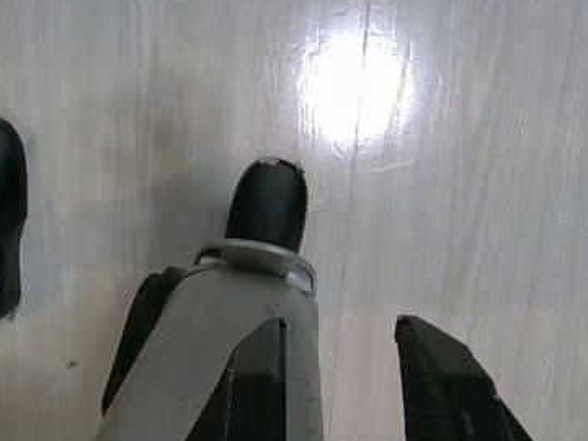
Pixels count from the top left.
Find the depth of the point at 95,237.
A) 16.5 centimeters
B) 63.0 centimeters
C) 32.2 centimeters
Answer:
B)
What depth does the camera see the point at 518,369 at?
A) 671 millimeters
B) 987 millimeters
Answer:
A)
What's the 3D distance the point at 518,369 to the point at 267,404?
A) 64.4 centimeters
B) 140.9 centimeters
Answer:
A)
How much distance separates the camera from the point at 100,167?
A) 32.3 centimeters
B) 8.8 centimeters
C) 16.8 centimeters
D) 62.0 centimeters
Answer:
D)
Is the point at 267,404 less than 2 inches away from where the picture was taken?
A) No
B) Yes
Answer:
A)
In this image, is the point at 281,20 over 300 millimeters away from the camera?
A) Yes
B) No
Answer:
A)
